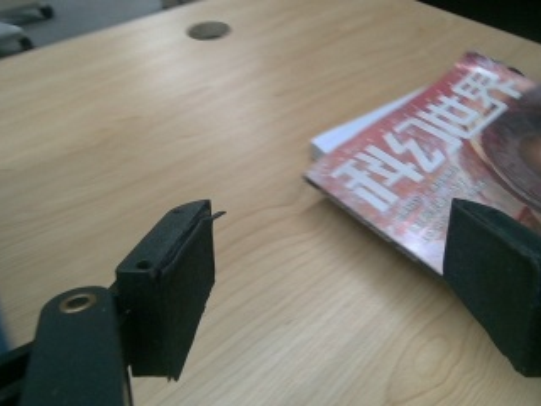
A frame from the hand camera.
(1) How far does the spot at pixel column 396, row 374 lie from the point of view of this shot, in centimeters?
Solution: 17.0 cm.
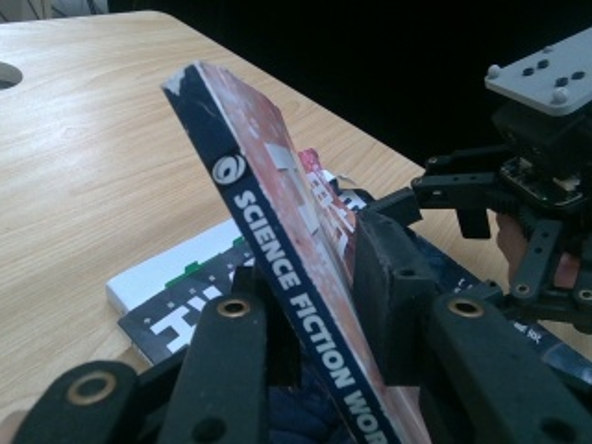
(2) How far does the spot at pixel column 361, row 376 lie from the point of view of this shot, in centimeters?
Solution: 7.2 cm.
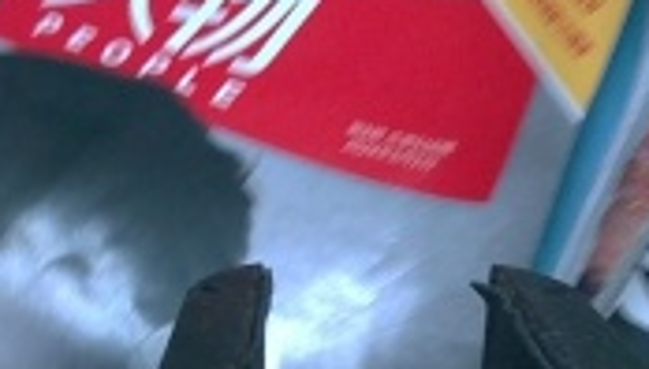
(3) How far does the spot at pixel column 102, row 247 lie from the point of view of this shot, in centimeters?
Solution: 14.2 cm.
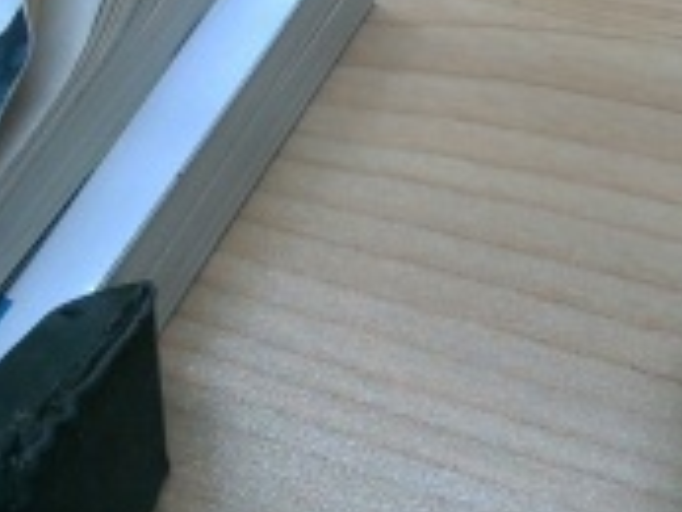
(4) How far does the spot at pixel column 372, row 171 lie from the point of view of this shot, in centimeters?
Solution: 12.5 cm.
